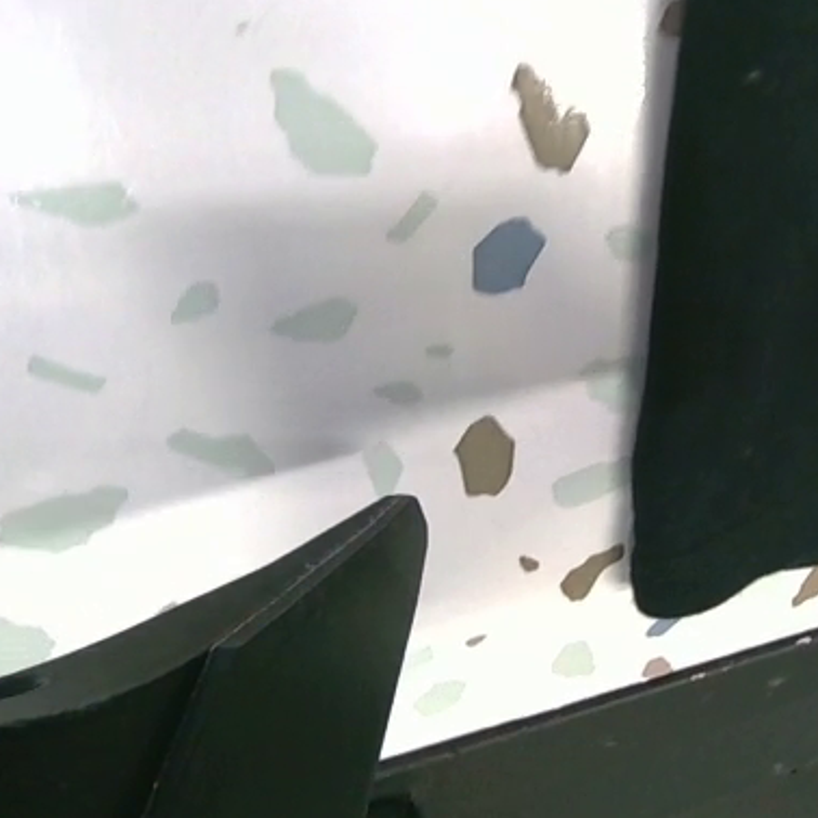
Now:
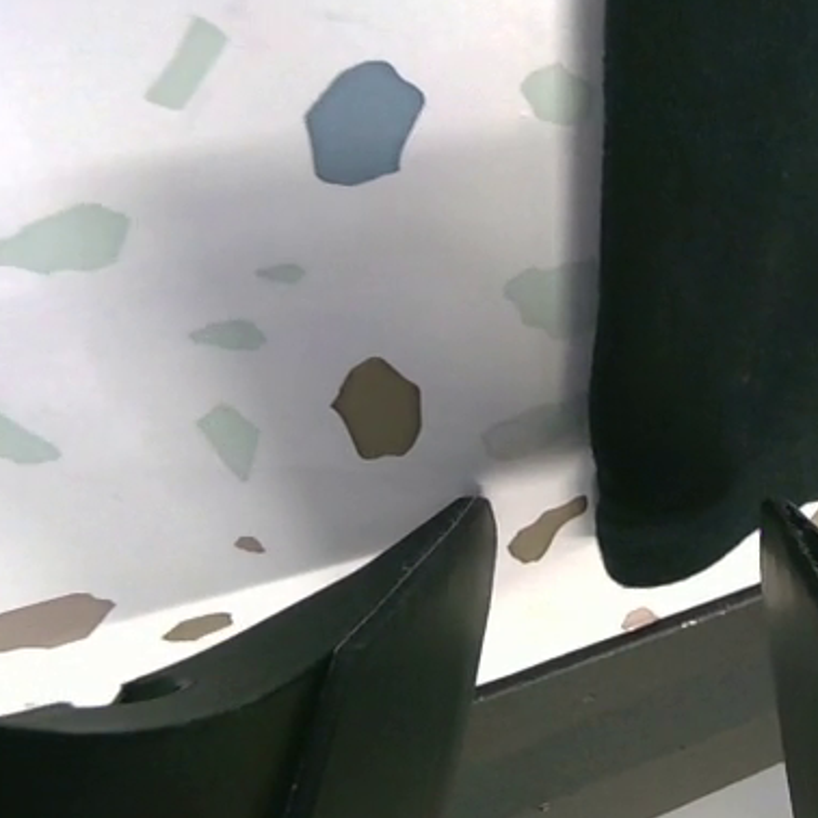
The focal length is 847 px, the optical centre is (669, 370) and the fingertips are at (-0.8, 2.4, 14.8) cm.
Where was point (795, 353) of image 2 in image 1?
[785, 435]
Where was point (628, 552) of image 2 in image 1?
[655, 587]
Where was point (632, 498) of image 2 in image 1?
[660, 540]
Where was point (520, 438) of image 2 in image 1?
[580, 489]
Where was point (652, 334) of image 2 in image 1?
[681, 410]
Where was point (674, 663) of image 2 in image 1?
[684, 716]
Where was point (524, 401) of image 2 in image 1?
[586, 459]
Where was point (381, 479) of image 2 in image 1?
[479, 514]
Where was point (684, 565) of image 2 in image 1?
[700, 601]
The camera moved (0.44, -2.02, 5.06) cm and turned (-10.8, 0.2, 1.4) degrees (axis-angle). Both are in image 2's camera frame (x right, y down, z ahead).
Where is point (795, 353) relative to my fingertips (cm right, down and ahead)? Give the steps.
Same point in image 1: (785, 435)
Lens distortion: small
Without the rotation = (785, 435) rotated by (10.8, -0.2, -1.4) degrees = (782, 272)
Disparity in y = 272 - 353 = -81 px
Pixels from centre = 272 - 370 = -98 px
Depth = (focal length * move down - pixels from centre * move ahead) / disparity = (847 * (-2.02) - (-98) * 5.06) / (-81) = (-1710.94 - (-495.88)) / (-81) = -1215.06 / (-81) = 15.0 cm
Right of the camera = (x - centre x) * depth / focal length = (795 - 669) * 15.0 / 847 = 2.2 cm
Down from the camera = (y - centre y) * depth / focal length = (353 - 370) * 15.0 / 847 = -0.3 cm
From the fingertips = (right, down, depth) - fingertips = (2.2, -0.3, 15.0) - (-0.8, 2.4, 14.8) = (3.0, -2.7, 0.2) cm
Would the fingertips close on that exact spot? no
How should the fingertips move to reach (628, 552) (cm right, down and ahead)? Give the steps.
Same point in image 1: (655, 587)
Lens distortion: small
Without the rotation = (655, 587) rotated by (10.8, -0.2, -1.4) degrees = (656, 423)
Disparity in y = 423 - 552 = -129 px
Pixels from centre = 423 - 370 = 53 px
Depth = (focal length * move down - pixels from centre * move ahead) / disparity = (847 * (-2.02) - 53 * 5.06) / (-129) = (-1710.94 - 268.18) / (-129) = -1979.12 / (-129) = 15.3 cm
Right of the camera = (x - centre x) * depth / focal length = (628 - 669) * 15.3 / 847 = -0.7 cm
Down from the camera = (y - centre y) * depth / focal length = (552 - 370) * 15.3 / 847 = 3.3 cm
From the fingertips = (right, down, depth) - fingertips = (-0.7, 3.3, 15.3) - (-0.8, 2.4, 14.8) = (0.1, 0.9, 0.5) cm
Would the fingertips close on that exact spot? yes
